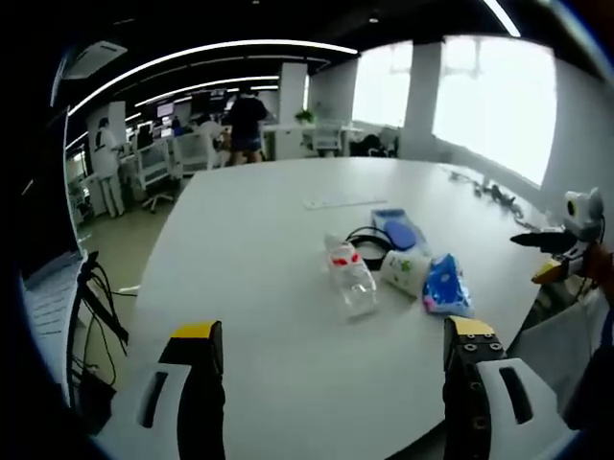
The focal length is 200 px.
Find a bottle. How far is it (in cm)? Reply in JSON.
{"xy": [350, 273], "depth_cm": 31.8}
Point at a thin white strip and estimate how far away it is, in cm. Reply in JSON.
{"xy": [267, 77], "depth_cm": 440.4}
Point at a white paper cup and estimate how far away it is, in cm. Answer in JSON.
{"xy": [404, 270], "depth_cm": 32.3}
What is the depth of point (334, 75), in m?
4.21
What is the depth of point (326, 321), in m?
0.29
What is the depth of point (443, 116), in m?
2.12
